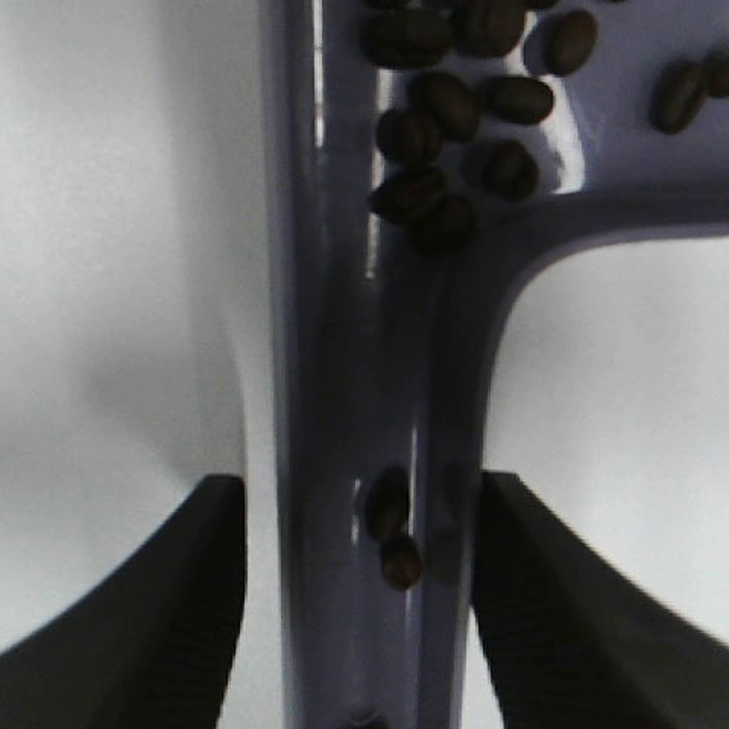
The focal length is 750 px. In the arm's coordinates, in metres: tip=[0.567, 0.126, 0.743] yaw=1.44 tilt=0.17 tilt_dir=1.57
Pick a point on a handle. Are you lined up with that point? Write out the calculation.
Handle: at (360, 380)
Where the gripper would land: (343, 486)
Gap right in the picture ≈ 0.003 m
Gap up in the picture ≈ 0.021 m
Picture right, in the arm's axes = (cos(yaw), sin(yaw)) = (cos(1.44), sin(1.44)) = (0.130, 0.991)
Picture up, in the arm's axes = (-sin(yaw), cos(yaw)) = (-0.991, 0.130)
Move = gap right · picture right + gap up · picture up = 0.003 · (0.130, 0.991) + 0.021 · (-0.991, 0.130) = (-0.020, 0.006) m
Target = tip + move = (0.567, 0.126) + (-0.020, 0.006) = (0.547, 0.132) m
Length of the move = √((-0.020)² + 0.006²) = 0.021 m
Lined up (within 0.02 m)? 0.021 ≥ 0.02, so no
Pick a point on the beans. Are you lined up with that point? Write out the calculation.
Beans: at (459, 108)
Where the gripper would land: (343, 486)
Gap right in the picture ≈ 0.017 m
Gap up in the picture ≈ 0.065 m
Picture right, in the arm's axes = (cos(yaw), sin(yaw)) = (cos(1.44), sin(1.44)) = (0.130, 0.991)
Picture up, in the arm's axes = (-sin(yaw), cos(yaw)) = (-0.991, 0.130)
Move = gap right · picture right + gap up · picture up = 0.017 · (0.130, 0.991) + 0.065 · (-0.991, 0.130) = (-0.062, 0.025) m
Target = tip + move = (0.567, 0.126) + (-0.062, 0.025) = (0.505, 0.151) m
Length of the move = √((-0.062)² + 0.025²) = 0.067 m
Lined up (within 0.02 m)? 0.067 ≥ 0.02, so no
